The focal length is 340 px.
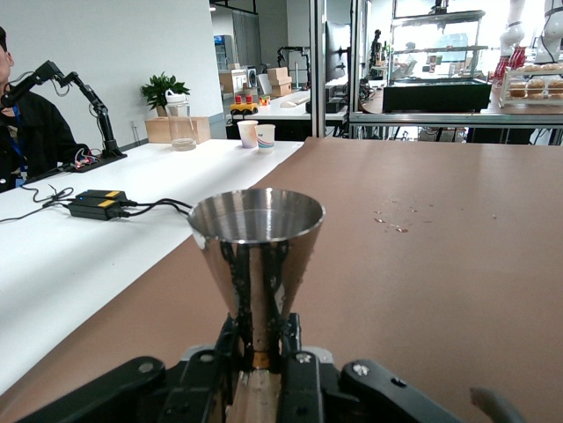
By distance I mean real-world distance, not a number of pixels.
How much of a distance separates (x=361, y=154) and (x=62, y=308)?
2.810ft

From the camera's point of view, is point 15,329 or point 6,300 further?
point 6,300

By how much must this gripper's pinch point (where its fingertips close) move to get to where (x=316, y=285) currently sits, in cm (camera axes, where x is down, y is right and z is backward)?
(3.3, 5.4, -30.0)

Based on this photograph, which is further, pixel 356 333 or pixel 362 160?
pixel 362 160

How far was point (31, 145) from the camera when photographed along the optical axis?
4.387ft

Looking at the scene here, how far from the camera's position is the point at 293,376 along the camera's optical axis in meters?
0.107

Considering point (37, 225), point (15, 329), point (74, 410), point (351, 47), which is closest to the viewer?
point (74, 410)

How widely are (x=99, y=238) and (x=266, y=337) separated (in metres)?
0.625

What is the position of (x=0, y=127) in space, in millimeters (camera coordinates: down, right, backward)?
(-324, -1048, -1250)

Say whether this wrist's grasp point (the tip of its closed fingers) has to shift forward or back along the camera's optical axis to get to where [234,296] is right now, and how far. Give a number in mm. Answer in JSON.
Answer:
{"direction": "back", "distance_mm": 46}

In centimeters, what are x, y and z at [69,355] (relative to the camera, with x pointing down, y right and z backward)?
(15.4, -23.6, -37.0)

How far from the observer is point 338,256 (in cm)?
53.0

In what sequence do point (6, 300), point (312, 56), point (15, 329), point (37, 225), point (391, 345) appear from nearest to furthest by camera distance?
point (391, 345)
point (15, 329)
point (6, 300)
point (37, 225)
point (312, 56)

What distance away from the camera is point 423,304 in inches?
16.44

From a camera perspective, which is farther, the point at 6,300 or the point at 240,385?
the point at 6,300

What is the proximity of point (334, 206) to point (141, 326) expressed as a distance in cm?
43.0

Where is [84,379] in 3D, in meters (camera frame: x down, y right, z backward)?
(0.165, -0.201, -0.340)

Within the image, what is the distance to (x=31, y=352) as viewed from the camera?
1.263ft

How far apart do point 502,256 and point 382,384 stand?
49.6cm

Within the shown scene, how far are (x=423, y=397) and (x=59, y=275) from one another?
1.943 ft

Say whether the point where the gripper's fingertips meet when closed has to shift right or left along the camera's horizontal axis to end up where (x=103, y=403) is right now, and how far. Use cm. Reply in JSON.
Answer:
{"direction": "left", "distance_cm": 4.0}

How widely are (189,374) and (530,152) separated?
45.29 inches

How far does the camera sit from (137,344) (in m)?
0.382

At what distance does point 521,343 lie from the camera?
354 millimetres

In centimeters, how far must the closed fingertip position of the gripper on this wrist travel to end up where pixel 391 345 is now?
24.6

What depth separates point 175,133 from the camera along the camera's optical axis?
1263mm

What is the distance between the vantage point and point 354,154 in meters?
1.050
